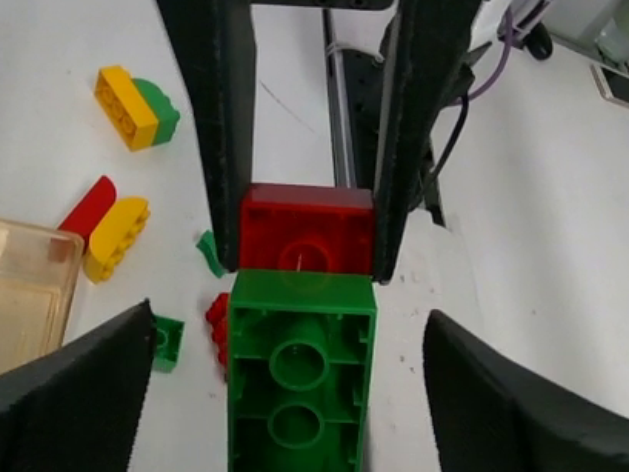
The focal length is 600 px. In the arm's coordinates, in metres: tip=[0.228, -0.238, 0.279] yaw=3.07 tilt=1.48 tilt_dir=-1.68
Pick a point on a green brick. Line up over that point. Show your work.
Green brick: pixel (302, 328)
Where the gripper would land: (284, 319)
Offset right in the picture ≈ -0.003 m
Offset up in the picture ≈ -0.012 m
Picture right, in the arm's axes = (cos(yaw), sin(yaw)) = (cos(3.07), sin(3.07)) = (-0.997, 0.072)
Picture up, in the arm's axes = (-sin(yaw), cos(yaw)) = (-0.072, -0.997)
Move = offset right × picture right + offset up × picture up = -0.003 × (-0.997, 0.072) + (-0.012) × (-0.072, -0.997) = (0.004, 0.012) m
New position = tip + move = (0.228, -0.238) + (0.004, 0.012) = (0.232, -0.226) m
Distance to move = √(0.004² + 0.012²) = 0.013 m
Lined up to begin with (within 0.02 m)? 0.013 < 0.02, so yes
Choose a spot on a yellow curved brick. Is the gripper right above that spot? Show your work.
Yellow curved brick: pixel (123, 220)
Where the gripper would land: (284, 319)
Offset right in the picture ≈ -0.035 m
Offset up in the picture ≈ 0.179 m
Picture right, in the arm's axes = (cos(yaw), sin(yaw)) = (cos(3.07), sin(3.07)) = (-0.997, 0.072)
Picture up, in the arm's axes = (-sin(yaw), cos(yaw)) = (-0.072, -0.997)
Move = offset right × picture right + offset up × picture up = -0.035 × (-0.997, 0.072) + 0.179 × (-0.072, -0.997) = (0.022, -0.181) m
New position = tip + move = (0.228, -0.238) + (0.022, -0.181) = (0.250, -0.419) m
Distance to move = √(0.022² + (-0.181)²) = 0.182 m
Lined up (within 0.02 m)? 0.182 ≥ 0.02, so no
